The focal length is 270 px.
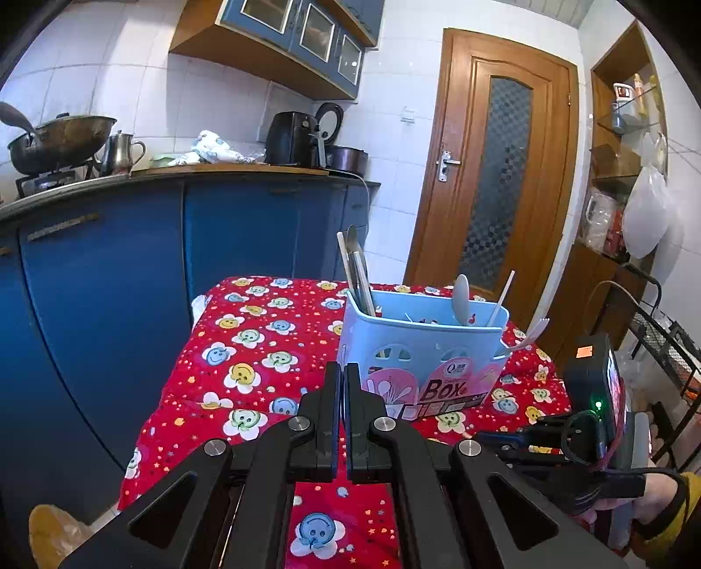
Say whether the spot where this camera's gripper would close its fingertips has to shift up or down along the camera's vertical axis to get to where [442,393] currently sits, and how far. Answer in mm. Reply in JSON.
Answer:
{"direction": "down", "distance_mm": 58}

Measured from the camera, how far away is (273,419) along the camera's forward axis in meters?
0.227

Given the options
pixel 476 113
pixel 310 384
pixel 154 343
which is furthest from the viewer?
pixel 476 113

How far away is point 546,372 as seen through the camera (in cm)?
36.2

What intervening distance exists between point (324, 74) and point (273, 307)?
125.7cm

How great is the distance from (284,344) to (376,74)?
1.726 metres

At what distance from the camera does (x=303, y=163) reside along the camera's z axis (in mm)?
1099

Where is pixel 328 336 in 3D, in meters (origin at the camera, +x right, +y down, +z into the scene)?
(-0.021, 0.050, 0.367)

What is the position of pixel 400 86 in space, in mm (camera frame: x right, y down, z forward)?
(335, -1272, 1216)

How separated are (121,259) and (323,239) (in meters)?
0.863

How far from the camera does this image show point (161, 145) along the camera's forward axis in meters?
0.734

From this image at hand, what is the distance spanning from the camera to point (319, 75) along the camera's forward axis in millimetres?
974

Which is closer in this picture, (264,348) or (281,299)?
(264,348)

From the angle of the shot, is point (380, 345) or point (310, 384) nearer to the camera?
point (380, 345)

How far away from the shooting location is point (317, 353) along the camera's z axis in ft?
1.081

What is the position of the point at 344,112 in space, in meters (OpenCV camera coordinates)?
(-0.002, -1.179, 1.410)

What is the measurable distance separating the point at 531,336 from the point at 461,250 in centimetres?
133.7

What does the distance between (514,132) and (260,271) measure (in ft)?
4.846

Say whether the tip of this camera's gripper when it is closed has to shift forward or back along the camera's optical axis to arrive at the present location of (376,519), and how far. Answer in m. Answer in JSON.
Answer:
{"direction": "forward", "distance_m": 0.021}

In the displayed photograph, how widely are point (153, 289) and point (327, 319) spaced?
403mm

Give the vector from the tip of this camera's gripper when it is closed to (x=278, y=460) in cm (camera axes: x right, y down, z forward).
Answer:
(-1.7, 0.7, -7.0)

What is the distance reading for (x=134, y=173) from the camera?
0.574 metres

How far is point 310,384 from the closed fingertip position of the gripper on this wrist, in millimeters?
175

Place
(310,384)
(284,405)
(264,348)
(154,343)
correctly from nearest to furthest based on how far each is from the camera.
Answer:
(284,405), (310,384), (264,348), (154,343)

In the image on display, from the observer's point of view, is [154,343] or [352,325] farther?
[154,343]

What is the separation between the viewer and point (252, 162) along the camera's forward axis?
605mm

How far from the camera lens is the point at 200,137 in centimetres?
58.3
